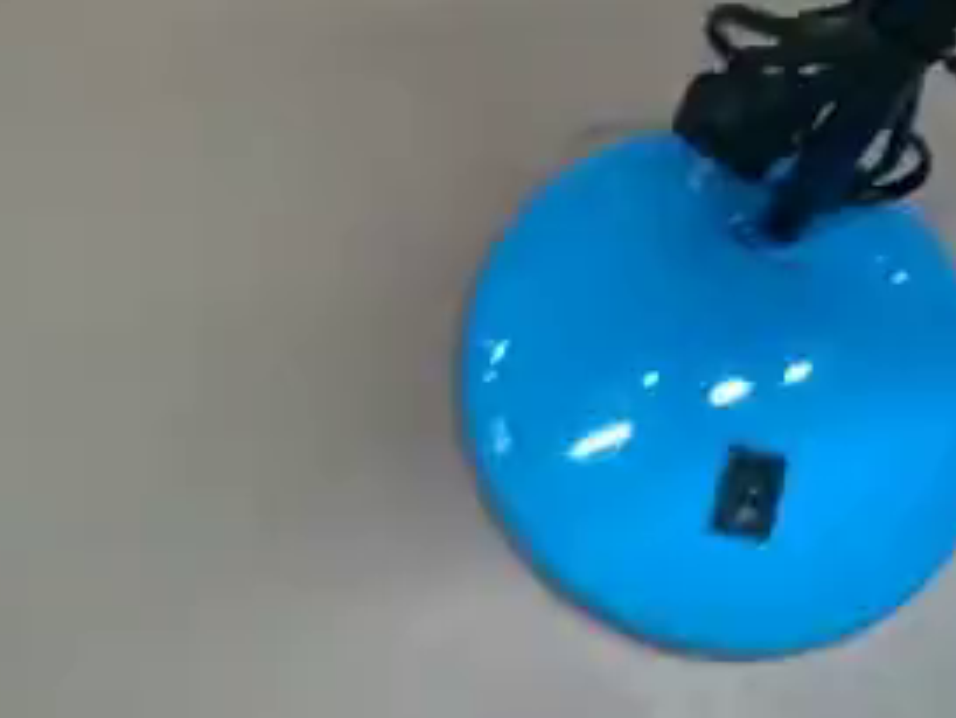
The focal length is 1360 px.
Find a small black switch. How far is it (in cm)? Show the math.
Pixel: (744, 492)
Edge pixels: (737, 535), (759, 451)
Size in pixels = √((759 - 737)² + (535 - 451)²) = 87 px
Real size ≈ 2.0 cm
Depth = focal length × real size / size in pixels = 1360 × 2.0 / 87 = 31.3 cm
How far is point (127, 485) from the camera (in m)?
0.315
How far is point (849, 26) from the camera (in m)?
0.267
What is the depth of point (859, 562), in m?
0.334
